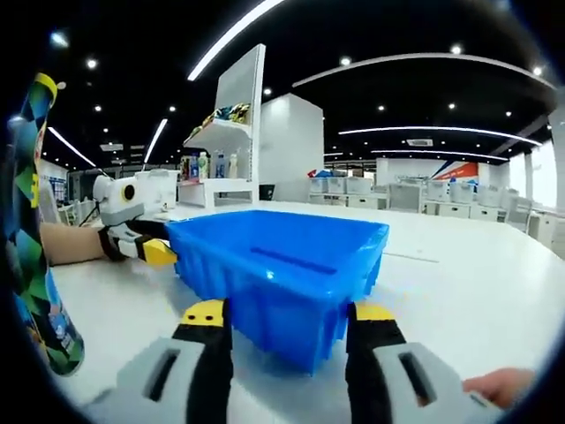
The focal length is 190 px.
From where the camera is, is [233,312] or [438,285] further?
[438,285]

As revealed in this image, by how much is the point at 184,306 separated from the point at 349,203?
7.963 ft

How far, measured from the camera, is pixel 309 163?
3290 millimetres

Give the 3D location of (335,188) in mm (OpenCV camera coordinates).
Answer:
(631, -344, 2594)

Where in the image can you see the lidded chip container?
(31,230)

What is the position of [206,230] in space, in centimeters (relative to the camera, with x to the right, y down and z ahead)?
(-12.3, 2.6, 24.8)

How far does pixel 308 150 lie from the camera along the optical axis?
3.274m

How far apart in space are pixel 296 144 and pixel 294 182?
0.674m

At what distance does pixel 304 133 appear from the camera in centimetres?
314.9

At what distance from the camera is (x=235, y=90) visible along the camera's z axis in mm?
1296

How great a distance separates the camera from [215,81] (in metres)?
2.570

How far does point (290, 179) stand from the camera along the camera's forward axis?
9.653 feet

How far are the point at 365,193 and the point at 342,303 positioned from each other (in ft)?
8.499

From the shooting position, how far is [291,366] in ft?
0.313

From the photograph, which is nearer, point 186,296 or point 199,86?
point 186,296

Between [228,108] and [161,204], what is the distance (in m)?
0.762

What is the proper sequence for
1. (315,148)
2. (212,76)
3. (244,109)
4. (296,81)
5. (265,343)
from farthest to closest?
(315,148) → (296,81) → (212,76) → (244,109) → (265,343)

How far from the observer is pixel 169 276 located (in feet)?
0.684
